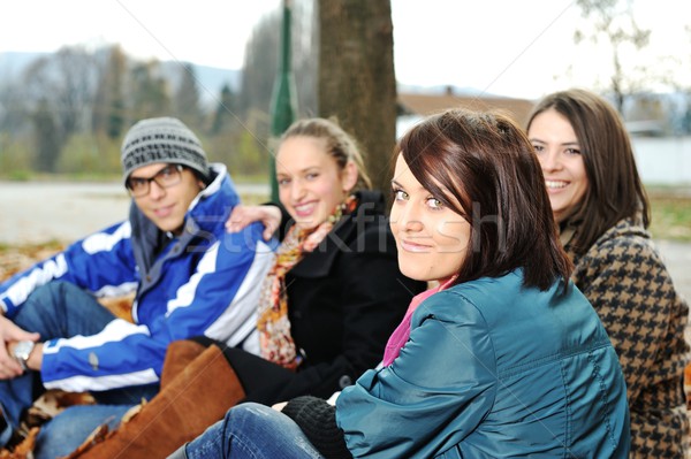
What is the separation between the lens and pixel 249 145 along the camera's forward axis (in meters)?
17.9

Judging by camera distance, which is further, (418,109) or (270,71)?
(270,71)

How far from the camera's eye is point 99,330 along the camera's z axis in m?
3.23

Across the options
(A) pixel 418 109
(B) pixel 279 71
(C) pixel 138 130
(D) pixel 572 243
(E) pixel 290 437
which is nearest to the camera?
(E) pixel 290 437

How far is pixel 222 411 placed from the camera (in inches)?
102

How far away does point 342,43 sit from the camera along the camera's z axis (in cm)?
413

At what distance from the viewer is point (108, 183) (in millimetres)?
21766

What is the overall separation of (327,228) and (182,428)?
974mm

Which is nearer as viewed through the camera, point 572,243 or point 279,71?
point 572,243

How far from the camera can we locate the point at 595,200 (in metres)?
2.64

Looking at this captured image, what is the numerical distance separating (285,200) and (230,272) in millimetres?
446

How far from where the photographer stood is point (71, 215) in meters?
13.4

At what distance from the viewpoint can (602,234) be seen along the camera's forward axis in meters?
2.57

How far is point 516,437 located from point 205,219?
72.5 inches

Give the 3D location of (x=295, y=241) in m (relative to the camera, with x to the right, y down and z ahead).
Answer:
(-0.22, 0.05, 3.07)

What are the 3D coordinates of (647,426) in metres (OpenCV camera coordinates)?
(1.00, 0.65, 2.34)

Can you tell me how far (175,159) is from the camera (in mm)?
3154

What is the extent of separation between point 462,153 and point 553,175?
113cm

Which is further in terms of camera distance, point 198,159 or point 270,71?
point 270,71

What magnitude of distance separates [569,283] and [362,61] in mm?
2671

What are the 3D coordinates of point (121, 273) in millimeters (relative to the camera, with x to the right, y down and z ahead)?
(-1118, 218, 3531)

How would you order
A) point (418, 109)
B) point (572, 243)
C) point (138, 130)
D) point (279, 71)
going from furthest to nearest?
point (418, 109)
point (279, 71)
point (138, 130)
point (572, 243)

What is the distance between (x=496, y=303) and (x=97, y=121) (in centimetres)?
2914
